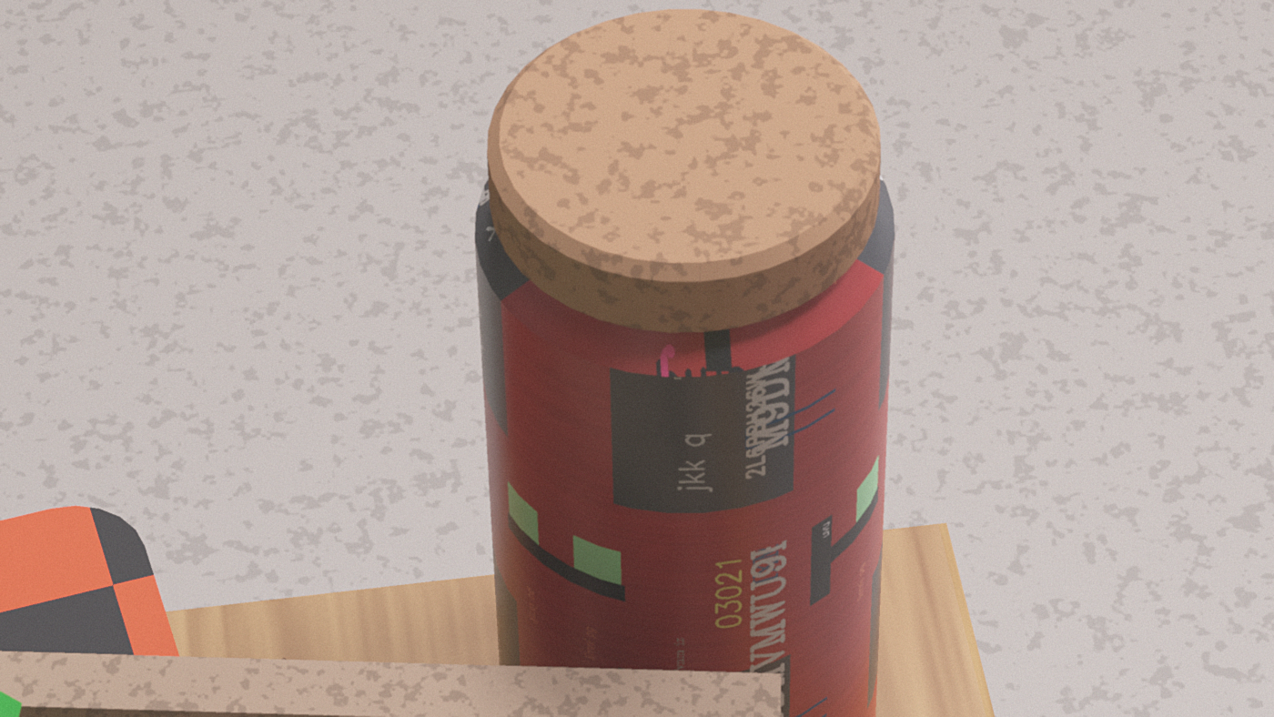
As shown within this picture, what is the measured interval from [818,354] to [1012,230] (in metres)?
1.259

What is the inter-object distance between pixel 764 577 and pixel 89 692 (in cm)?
11.0

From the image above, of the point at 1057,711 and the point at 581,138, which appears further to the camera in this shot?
the point at 1057,711

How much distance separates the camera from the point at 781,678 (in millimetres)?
726

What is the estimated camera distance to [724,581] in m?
0.703

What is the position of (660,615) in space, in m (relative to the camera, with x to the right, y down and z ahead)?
(0.004, 0.042, 0.709)

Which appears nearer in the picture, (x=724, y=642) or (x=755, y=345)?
(x=755, y=345)

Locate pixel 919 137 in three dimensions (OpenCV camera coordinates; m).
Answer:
(0.127, -0.099, 1.966)

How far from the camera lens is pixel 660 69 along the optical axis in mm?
686

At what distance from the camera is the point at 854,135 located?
0.675m

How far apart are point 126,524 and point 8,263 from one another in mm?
1120

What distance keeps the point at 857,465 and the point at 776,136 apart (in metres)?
0.061

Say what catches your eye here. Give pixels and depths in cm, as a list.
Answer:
- jar (688, 357): 66.7 cm

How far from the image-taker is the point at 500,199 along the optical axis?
67.0cm

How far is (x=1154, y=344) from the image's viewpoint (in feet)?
6.152

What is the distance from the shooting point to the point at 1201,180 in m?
1.944

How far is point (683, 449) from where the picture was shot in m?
0.679

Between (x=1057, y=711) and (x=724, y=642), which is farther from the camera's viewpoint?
(x=1057, y=711)
